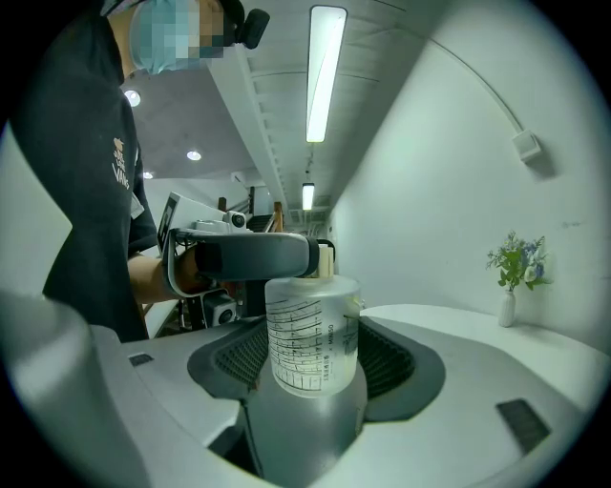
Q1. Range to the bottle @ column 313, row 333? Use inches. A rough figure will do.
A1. 3 inches

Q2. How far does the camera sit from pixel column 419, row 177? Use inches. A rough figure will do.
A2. 30 inches

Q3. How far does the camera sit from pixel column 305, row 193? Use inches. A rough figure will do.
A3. 122 inches

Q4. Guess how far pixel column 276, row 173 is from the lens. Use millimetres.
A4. 2587 millimetres

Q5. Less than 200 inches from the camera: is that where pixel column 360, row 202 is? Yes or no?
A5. Yes

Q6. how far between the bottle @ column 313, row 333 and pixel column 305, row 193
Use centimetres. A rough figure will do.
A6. 323 centimetres

